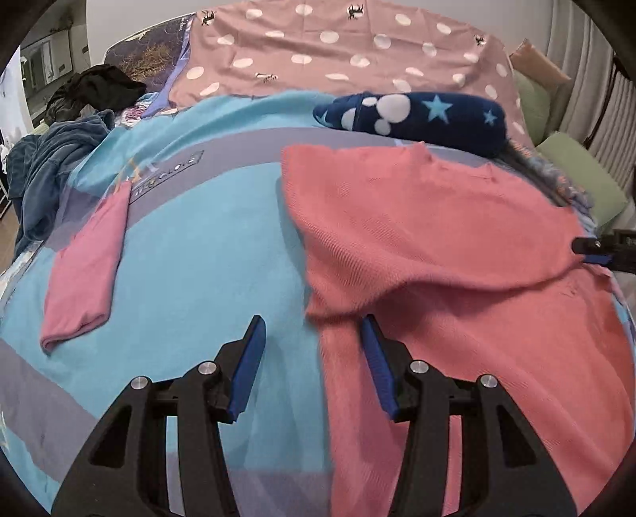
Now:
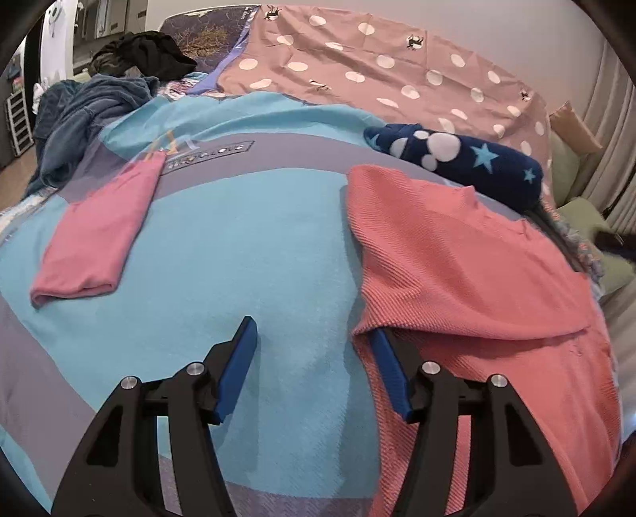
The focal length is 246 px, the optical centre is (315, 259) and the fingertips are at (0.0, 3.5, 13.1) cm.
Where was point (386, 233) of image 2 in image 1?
[325, 210]
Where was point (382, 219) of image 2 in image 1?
[319, 197]
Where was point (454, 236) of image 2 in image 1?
[406, 196]
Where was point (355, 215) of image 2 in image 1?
[291, 199]
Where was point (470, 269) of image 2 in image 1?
[429, 227]
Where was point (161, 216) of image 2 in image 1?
[135, 241]
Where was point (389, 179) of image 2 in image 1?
[321, 155]
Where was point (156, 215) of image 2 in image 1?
[131, 242]
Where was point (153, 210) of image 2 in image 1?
[128, 238]
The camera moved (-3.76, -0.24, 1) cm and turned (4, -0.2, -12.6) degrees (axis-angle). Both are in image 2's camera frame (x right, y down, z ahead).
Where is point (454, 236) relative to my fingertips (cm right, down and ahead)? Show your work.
Same point in image 1: (406, 196)
Lens distortion: too large to triangulate
Depth by eye ≈ 17.9 cm
Right of the camera ≈ 11.5 cm
Down from the camera ≈ -1.9 cm
Offset = (right, down, depth) - fingertips = (11.5, -1.9, 17.9) - (0.0, 3.5, 13.1) = (11.5, -5.4, 4.8) cm
Between the fingers? no
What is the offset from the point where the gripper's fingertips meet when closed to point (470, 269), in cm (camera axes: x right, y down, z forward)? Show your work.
Same point in image 1: (429, 227)
Lens distortion: too large to triangulate
Depth by eye ≈ 15.6 cm
Right of the camera ≈ 11.5 cm
Down from the camera ≈ 0.8 cm
Offset = (right, down, depth) - fingertips = (11.5, 0.8, 15.6) - (0.0, 3.5, 13.1) = (11.5, -2.7, 2.5) cm
Between the fingers? no
